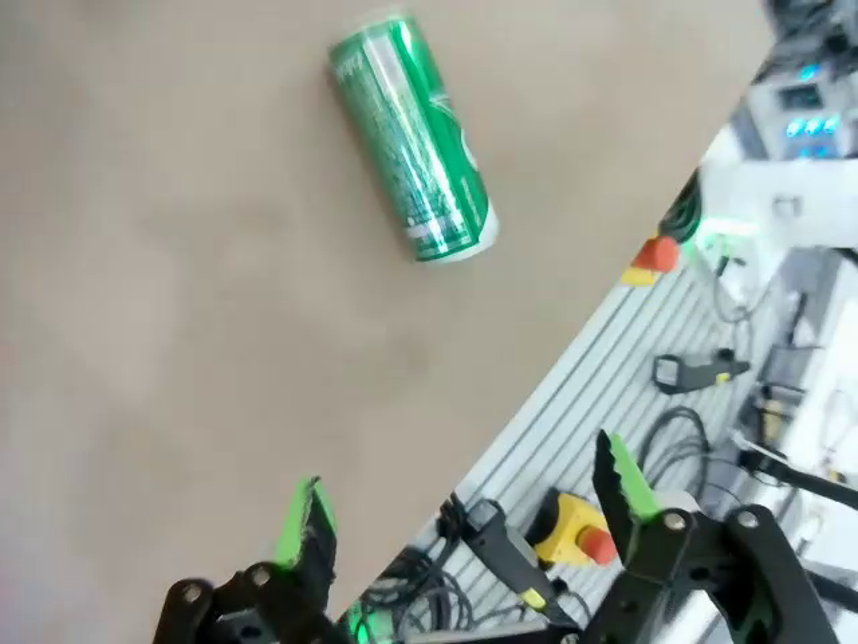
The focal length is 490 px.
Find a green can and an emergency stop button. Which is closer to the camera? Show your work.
Green can: at (414, 137), depth ≈ 23.5 cm
Emergency stop button: at (578, 531), depth ≈ 51.8 cm
Comparison: 23.5 < 51.8
Answer: green can
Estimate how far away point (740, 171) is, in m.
0.54
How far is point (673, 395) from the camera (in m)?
0.64
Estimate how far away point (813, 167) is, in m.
0.46
